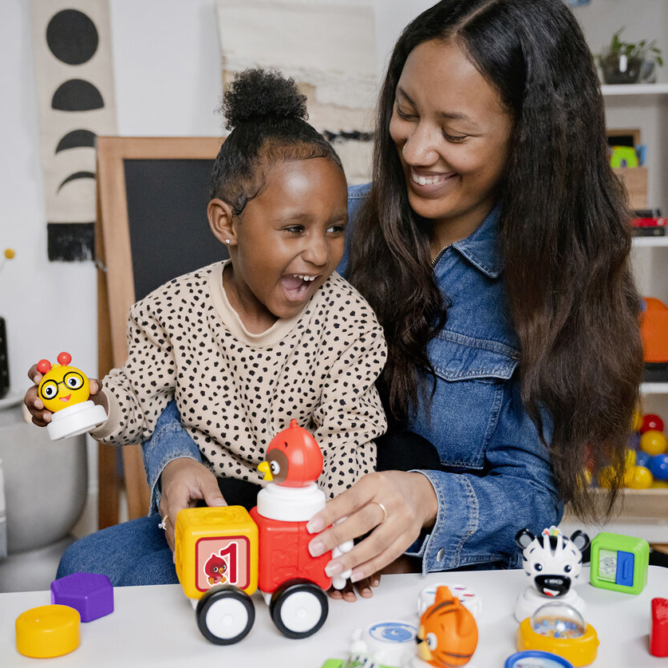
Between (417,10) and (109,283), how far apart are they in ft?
5.04

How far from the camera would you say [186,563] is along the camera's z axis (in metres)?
0.74

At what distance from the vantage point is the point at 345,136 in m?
2.66

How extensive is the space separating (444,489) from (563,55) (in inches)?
24.3

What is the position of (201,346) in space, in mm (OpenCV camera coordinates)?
(-190, 18, 1130)

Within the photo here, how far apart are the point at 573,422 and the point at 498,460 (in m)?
0.12

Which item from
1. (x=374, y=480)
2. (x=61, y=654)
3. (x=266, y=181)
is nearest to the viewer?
(x=61, y=654)

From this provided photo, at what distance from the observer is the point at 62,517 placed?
226cm

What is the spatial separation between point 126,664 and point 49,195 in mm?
2179

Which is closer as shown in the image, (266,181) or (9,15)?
(266,181)

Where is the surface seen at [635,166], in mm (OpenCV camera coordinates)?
(997, -553, 2666)

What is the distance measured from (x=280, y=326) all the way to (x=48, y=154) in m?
1.79

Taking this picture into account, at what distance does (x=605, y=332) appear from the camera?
1.16 meters

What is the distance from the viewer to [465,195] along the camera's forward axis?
119 centimetres

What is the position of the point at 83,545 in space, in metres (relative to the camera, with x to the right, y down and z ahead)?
(-0.38, 0.32, 1.18)

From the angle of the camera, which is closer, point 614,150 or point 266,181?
point 266,181

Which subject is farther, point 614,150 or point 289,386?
point 614,150

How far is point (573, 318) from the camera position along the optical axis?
1159 mm

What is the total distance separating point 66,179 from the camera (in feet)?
8.53

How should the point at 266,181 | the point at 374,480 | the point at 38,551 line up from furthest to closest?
the point at 38,551, the point at 266,181, the point at 374,480

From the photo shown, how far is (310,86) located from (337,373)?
1.75m

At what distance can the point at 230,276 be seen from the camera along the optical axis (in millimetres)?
1201

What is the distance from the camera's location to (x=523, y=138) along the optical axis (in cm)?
112
